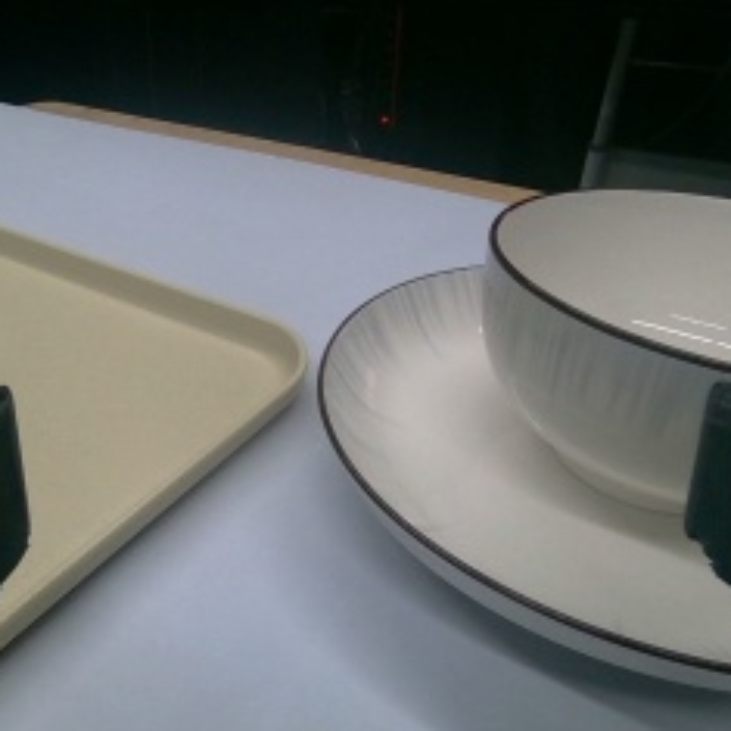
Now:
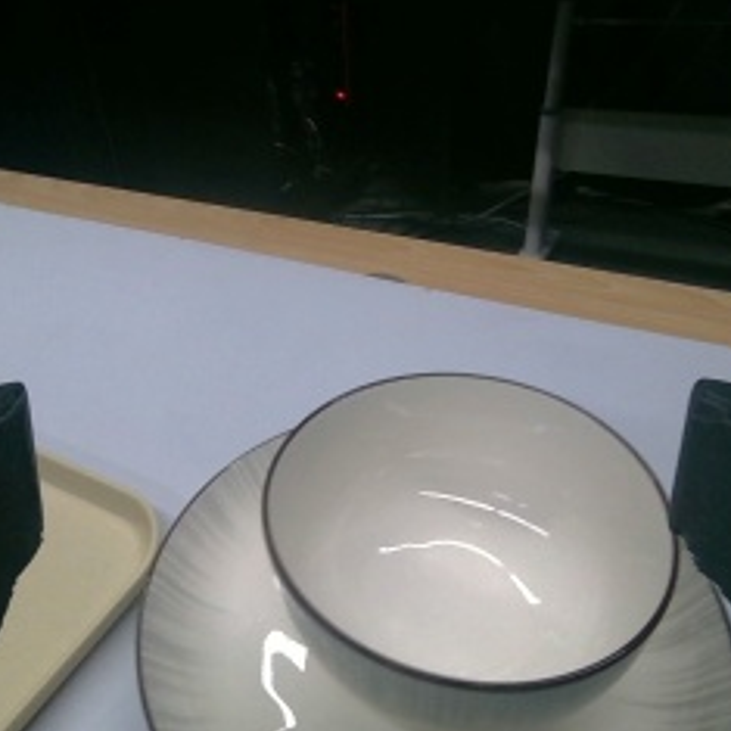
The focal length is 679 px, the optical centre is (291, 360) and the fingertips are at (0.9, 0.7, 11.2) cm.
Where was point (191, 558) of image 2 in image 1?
[358, 369]
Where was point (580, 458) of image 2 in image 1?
out of view
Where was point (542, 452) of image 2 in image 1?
out of view
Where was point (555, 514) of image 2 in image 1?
out of view
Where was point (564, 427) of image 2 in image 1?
out of view
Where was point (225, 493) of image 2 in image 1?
[386, 316]
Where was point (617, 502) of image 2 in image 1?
out of view
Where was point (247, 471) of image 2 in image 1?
[407, 299]
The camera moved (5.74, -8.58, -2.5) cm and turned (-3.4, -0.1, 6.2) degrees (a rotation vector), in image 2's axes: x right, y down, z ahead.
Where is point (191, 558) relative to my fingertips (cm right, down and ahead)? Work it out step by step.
Match in image 1: (358, 369)
Lens distortion: small
Corrected for the turn = (358, 369) rotated by (3.4, 0.1, -6.2) degrees = (358, 321)
Parallax in y = 321 - 558 = -237 px
Pixels from centre = 321 - 360 = -39 px
Depth = (focal length * move down - pixels from centre * move ahead) / parallax = (679 * (-8.58) - (-39) * (-2.5)) / (-237) = (-5825.82 - 97.5) / (-237) = -5923.32 / (-237) = 25.0 cm
Right of the camera = (x - centre x) * depth / focal length = (191 - 291) * 25.0 / 679 = -3.7 cm
Down from the camera = (y - centre y) * depth / focal length = (558 - 360) * 25.0 / 679 = 7.3 cm
Offset = (right, down, depth) - fingertips = (-3.7, 7.3, 25.0) - (0.9, 0.7, 11.2) = (-4.6, 6.6, 13.8) cm
Between the fingers? no
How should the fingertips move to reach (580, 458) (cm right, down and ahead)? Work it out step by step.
Match in image 1: out of view, so can't triangulate
Depth ~ 21.6 cm
Right of the camera = (x - centre x) * depth / focal length = (580 - 291) * 21.6 / 679 = 9.2 cm
Down from the camera = (y - centre y) * depth / focal length = (458 - 360) * 21.6 / 679 = 3.1 cm
Offset = (right, down, depth) - fingertips = (9.2, 3.1, 21.6) - (0.9, 0.7, 11.2) = (8.3, 2.4, 10.4) cm
Between the fingers? no
